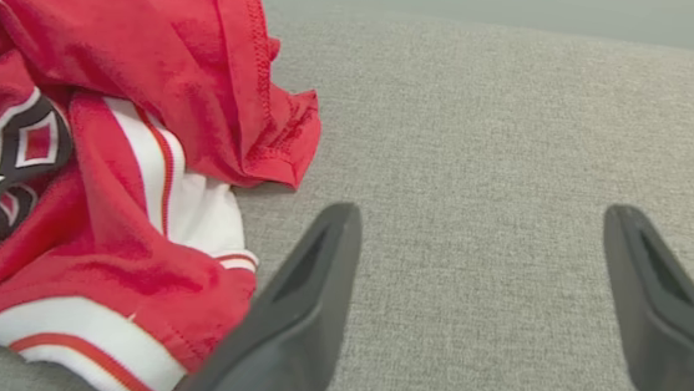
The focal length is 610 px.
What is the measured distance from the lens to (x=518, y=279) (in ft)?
0.749

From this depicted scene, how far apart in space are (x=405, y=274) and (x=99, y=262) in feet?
0.338

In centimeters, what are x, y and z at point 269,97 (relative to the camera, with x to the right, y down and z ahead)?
(-3.3, -4.4, 28.1)

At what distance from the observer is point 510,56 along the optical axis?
39.1 cm

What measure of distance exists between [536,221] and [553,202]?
0.016 meters

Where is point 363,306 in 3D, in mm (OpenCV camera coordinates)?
(6, 40, 223)

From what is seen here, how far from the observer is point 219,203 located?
0.259m

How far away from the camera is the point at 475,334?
21.1 centimetres

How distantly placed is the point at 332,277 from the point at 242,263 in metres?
0.144

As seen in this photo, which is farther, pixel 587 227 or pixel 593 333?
pixel 587 227

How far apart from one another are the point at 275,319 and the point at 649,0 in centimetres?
76.8

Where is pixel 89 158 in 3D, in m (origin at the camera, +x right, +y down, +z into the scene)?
(-0.079, -0.012, 0.206)

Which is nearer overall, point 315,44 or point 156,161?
point 156,161

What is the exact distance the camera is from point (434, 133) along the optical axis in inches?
12.09

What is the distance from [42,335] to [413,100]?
210 mm

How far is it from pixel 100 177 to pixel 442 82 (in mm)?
209

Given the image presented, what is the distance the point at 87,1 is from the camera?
0.218 meters

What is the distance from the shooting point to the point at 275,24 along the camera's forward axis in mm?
432

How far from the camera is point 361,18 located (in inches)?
17.73

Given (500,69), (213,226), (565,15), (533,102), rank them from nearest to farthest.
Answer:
(213,226)
(533,102)
(500,69)
(565,15)

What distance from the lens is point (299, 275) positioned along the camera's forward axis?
0.297 feet

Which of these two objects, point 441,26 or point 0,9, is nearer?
point 0,9

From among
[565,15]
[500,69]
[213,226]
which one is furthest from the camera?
[565,15]
